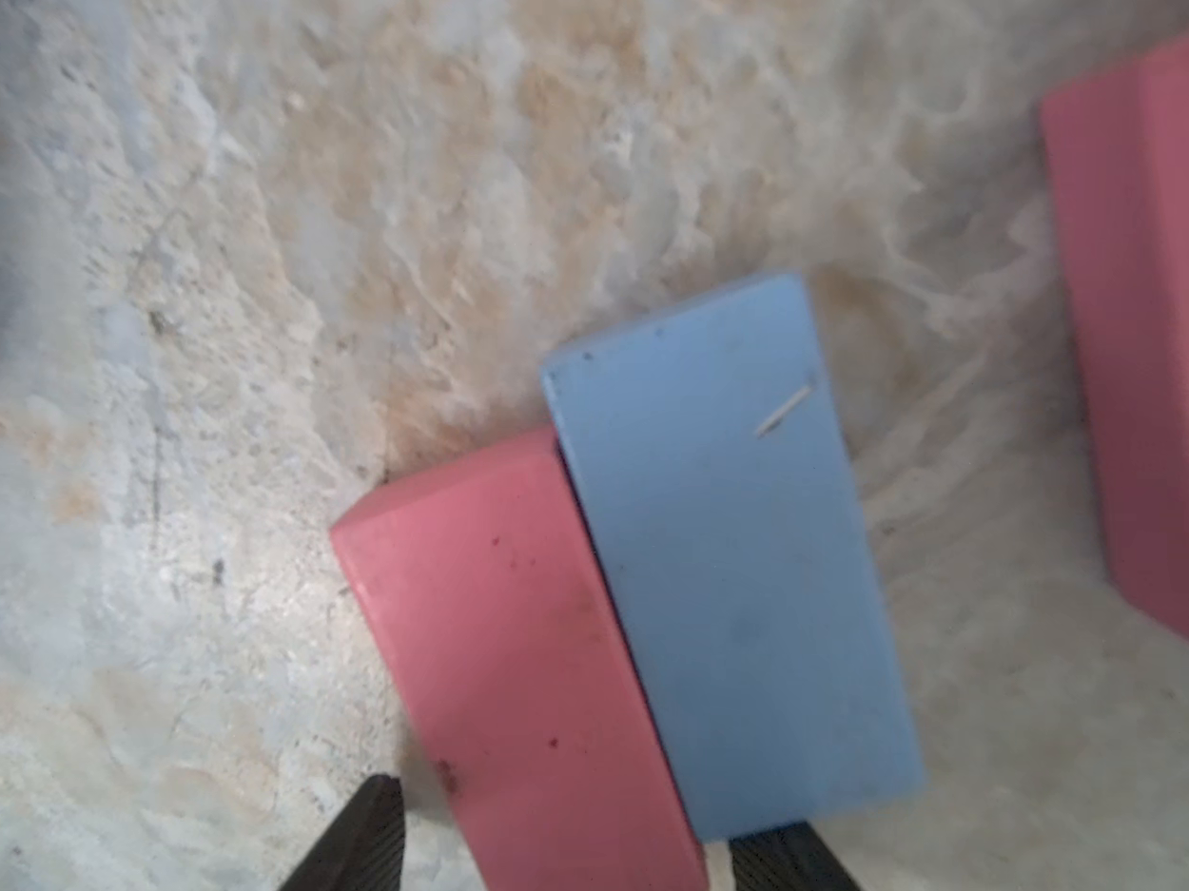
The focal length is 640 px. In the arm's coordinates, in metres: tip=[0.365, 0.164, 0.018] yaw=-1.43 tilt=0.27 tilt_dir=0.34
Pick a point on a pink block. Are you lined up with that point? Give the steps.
Pink block: pixel (465, 555)
Where the gripper would land: (565, 801)
Error right in the image ≈ -0.011 m
Error up in the image ≈ 0.041 m
Image right, in the arm's axes = (cos(yaw), sin(yaw)) = (cos(-1.43), sin(-1.43)) = (0.140, -0.990)
Image up, in the arm's axes = (-sin(yaw), cos(yaw)) = (0.990, 0.140)
Move = error right × image right + error up × image up = -0.011 × (0.140, -0.990) + 0.041 × (0.990, 0.140) = (0.039, 0.017) m
Goal = tip + move = (0.365, 0.164) + (0.039, 0.017) = (0.404, 0.181) m
Distance to move = √(0.039² + 0.017²) = 0.043 m
Lined up (within 0.02 m)? 0.043 ≥ 0.02, so no
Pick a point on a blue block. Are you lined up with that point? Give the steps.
Blue block: pixel (693, 413)
Where the gripper would land: (565, 801)
Error right in the image ≈ 0.014 m
Error up in the image ≈ 0.057 m
Image right, in the arm's axes = (cos(yaw), sin(yaw)) = (cos(-1.43), sin(-1.43)) = (0.140, -0.990)
Image up, in the arm's axes = (-sin(yaw), cos(yaw)) = (0.990, 0.140)
Move = error right × image right + error up × image up = 0.014 × (0.140, -0.990) + 0.057 × (0.990, 0.140) = (0.058, -0.006) m
Goal = tip + move = (0.365, 0.164) + (0.058, -0.006) = (0.423, 0.158) m
Distance to move = √(0.058² + (-0.006)²) = 0.058 m
Lined up (within 0.02 m)? 0.058 ≥ 0.02, so no
